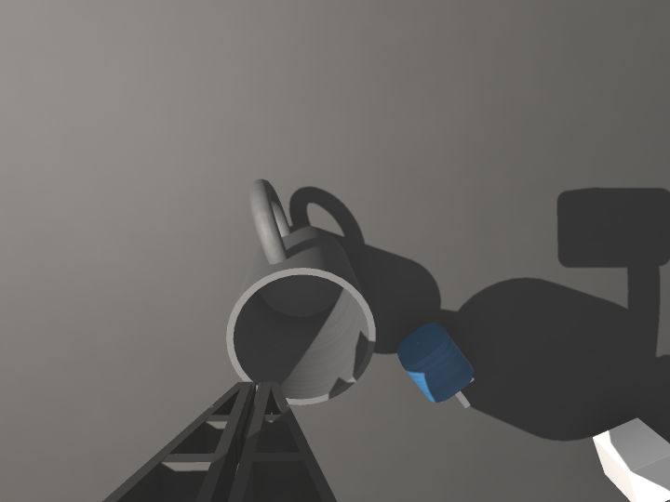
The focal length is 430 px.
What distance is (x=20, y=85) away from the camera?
248 millimetres

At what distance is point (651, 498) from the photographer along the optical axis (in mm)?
311

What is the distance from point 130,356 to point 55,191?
0.117 meters

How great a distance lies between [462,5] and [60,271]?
0.981ft

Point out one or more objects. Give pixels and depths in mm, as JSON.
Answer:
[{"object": "mug", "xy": [299, 311], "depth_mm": 291}, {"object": "plug", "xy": [435, 363], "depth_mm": 269}, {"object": "block", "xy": [636, 461], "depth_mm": 308}]

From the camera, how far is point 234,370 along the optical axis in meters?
0.301

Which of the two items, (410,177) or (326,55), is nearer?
(326,55)

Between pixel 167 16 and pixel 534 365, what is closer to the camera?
pixel 167 16

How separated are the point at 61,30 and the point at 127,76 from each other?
0.041 metres

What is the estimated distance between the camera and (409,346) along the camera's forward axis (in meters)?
0.292

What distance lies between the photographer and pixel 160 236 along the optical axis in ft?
0.902

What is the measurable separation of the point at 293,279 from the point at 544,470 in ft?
0.847

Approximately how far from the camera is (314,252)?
0.211 meters

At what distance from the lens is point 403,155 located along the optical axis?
27.5 cm

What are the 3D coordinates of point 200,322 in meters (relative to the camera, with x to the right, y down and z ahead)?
(-0.091, 0.048, 0.291)

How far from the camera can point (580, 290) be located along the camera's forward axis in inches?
12.15

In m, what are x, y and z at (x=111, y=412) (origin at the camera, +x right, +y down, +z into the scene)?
(-0.157, 0.113, 0.301)

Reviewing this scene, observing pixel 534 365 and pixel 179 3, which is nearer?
pixel 179 3
